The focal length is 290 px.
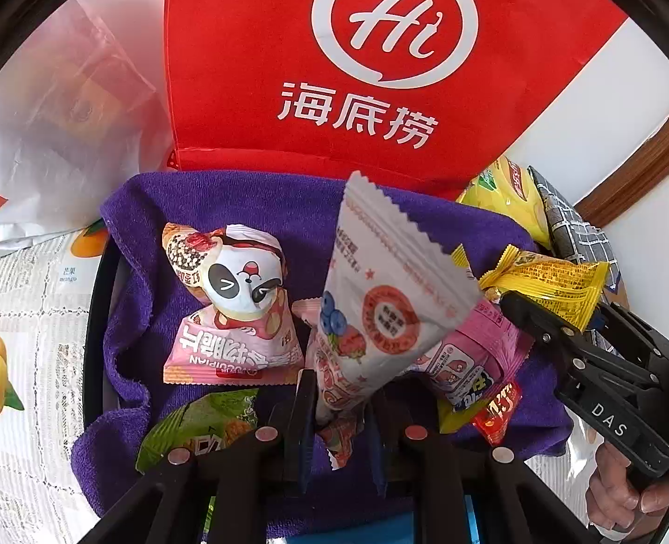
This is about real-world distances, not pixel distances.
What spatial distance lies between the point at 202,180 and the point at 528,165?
42.6 centimetres

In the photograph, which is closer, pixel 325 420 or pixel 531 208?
pixel 325 420

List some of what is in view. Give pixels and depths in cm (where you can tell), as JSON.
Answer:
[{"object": "panda packet", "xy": [235, 318], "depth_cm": 11.1}, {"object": "green packet", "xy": [198, 429]}, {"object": "white packet", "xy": [380, 303], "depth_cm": 5.7}, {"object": "purple towel", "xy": [259, 200], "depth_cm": 18.7}]

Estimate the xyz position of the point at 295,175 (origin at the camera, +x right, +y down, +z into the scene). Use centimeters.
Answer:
(-2.6, -6.6, 18.5)

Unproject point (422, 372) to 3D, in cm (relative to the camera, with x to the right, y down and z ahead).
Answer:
(4.4, 4.9, 13.2)

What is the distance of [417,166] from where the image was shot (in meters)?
0.19

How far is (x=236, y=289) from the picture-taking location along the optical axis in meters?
0.11

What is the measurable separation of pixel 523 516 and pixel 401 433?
1.76 inches

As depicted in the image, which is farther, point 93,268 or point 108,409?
point 93,268

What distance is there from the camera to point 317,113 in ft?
0.49

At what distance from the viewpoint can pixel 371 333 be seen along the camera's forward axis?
60mm

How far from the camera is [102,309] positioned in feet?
0.39

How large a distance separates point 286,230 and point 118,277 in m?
0.12

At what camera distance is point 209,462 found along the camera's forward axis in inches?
2.46

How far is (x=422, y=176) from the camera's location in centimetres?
19.7

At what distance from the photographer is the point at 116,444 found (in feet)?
0.30

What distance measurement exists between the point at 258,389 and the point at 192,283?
0.233ft
